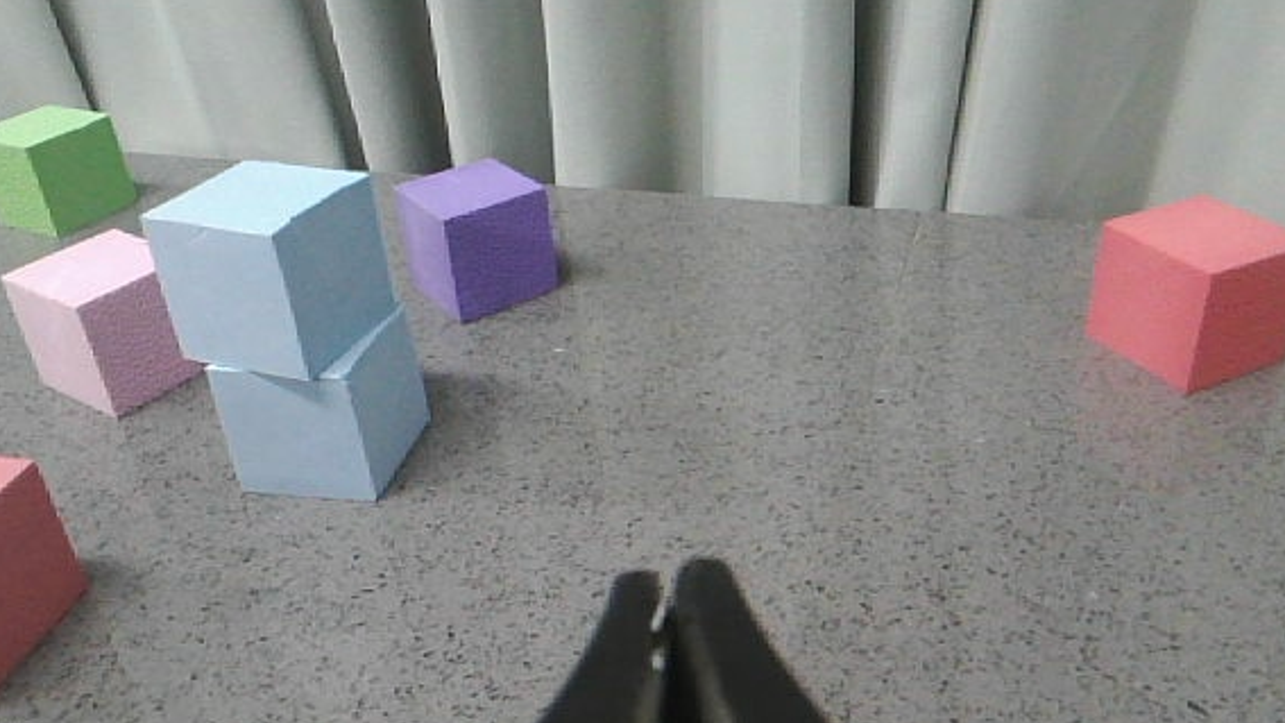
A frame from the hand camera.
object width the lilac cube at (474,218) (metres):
0.078
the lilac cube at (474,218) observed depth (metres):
0.560
